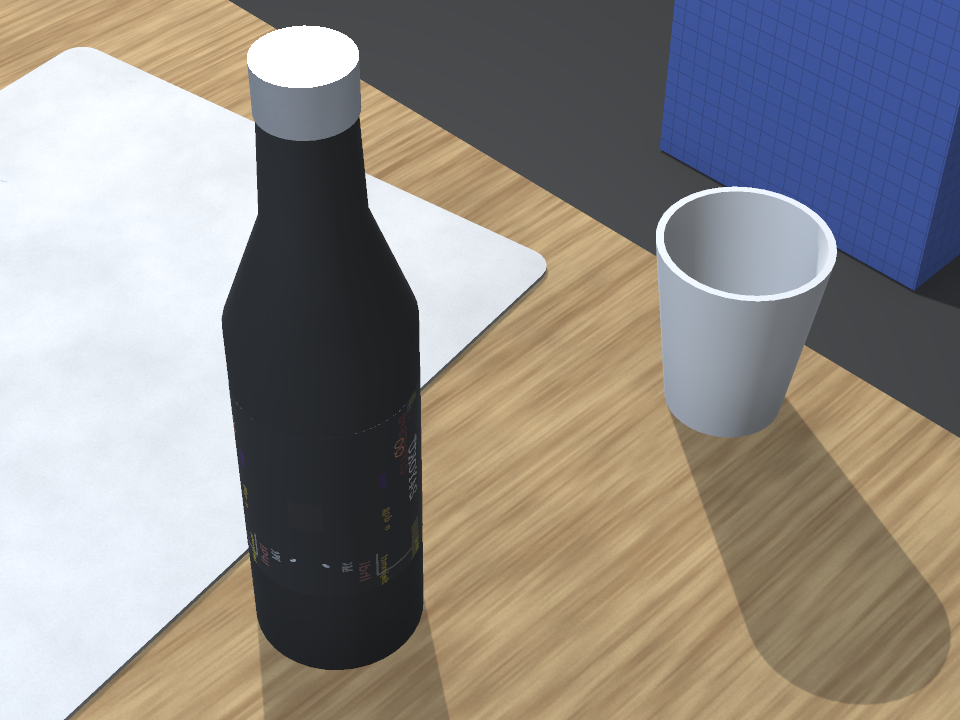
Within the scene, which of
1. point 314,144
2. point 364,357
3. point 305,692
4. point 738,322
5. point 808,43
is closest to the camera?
point 314,144

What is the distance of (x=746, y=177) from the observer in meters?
2.046

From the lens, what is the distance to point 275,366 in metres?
0.506

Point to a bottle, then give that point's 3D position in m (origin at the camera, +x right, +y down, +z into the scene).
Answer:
(324, 372), at (-0.045, 0.004, 0.504)

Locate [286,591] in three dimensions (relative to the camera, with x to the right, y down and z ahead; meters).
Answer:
(-0.064, 0.077, 0.577)

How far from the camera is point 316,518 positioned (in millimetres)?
546

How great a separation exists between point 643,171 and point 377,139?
4.286ft

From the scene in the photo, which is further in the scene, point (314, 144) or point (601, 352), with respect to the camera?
point (601, 352)

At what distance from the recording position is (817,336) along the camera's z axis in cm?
189.0

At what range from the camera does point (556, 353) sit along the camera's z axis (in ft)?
2.359

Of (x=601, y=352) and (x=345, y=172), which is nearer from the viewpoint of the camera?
(x=345, y=172)

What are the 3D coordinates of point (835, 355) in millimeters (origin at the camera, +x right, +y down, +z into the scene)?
(384, -5, 1868)

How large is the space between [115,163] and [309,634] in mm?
308

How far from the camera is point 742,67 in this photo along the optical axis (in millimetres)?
1963

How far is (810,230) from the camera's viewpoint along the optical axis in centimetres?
66.0

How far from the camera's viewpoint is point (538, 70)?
2260 millimetres

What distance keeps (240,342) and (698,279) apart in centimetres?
23.9

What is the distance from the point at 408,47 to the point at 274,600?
5.842 feet
